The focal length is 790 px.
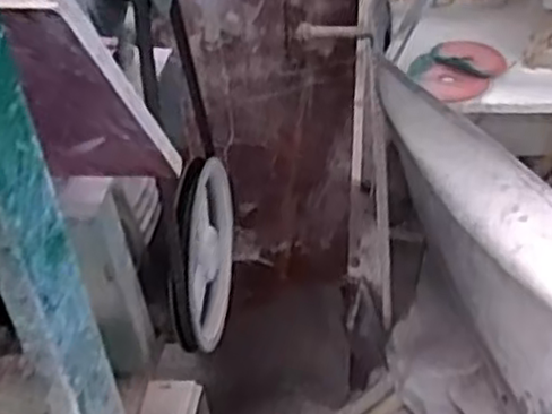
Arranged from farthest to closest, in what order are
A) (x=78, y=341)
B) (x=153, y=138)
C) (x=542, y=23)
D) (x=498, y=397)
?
(x=498, y=397), (x=542, y=23), (x=153, y=138), (x=78, y=341)

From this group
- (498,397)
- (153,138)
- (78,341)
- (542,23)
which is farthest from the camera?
(498,397)

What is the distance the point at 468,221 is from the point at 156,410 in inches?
14.39

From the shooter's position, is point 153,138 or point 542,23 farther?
point 542,23

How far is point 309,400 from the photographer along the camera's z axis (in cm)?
136.7

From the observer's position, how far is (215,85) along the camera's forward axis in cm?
113.5

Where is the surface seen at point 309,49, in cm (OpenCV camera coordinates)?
(4.9, -22.8, 114.0)

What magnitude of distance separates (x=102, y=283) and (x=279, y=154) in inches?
22.44

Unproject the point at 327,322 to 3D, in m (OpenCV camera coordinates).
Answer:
(0.100, 0.211, 1.492)

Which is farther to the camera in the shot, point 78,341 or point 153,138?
point 153,138

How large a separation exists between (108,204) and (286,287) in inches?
32.78

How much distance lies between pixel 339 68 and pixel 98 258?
55.5cm

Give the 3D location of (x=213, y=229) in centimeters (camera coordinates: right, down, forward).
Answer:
(-6.5, 2.3, 92.1)

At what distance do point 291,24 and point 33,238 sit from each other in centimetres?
69.5

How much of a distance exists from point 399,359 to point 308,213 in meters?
0.300

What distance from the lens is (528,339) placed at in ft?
2.878

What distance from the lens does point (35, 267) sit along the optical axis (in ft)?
1.525

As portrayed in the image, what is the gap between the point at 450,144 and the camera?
2.690 ft

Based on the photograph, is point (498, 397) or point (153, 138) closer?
point (153, 138)

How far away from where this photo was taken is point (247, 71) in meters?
1.137

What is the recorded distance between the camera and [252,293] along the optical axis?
1523mm

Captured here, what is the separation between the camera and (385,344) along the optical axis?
1.436 m

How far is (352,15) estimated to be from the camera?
3.609 ft
